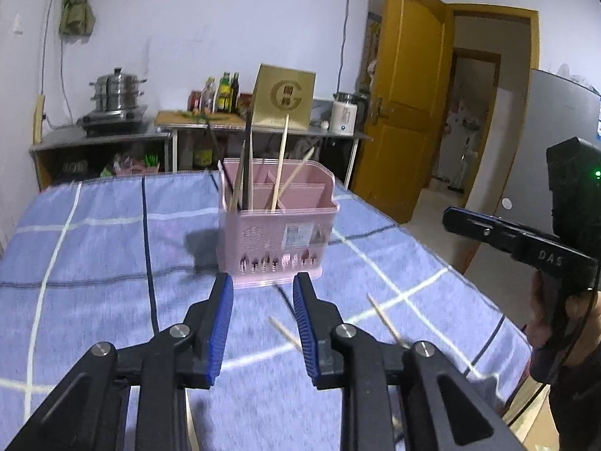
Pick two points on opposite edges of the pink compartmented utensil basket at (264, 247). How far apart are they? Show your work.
True size ≈ 14.3 cm
Edge pixels: (219, 221), (332, 226)
Size in pixels = √((332 - 219)² + (226 - 221)²) = 113 px
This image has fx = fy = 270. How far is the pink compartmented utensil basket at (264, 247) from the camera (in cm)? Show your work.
Depth = focal length × true size / size in pixels = 270 × 14.3 / 113 = 34.2 cm
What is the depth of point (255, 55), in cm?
145.9
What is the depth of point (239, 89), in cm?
153.7
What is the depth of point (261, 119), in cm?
125.8
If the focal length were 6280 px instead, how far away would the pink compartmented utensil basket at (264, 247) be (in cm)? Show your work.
Depth = focal length × true size / size in pixels = 6280 × 14.3 / 113 = 794.7 cm
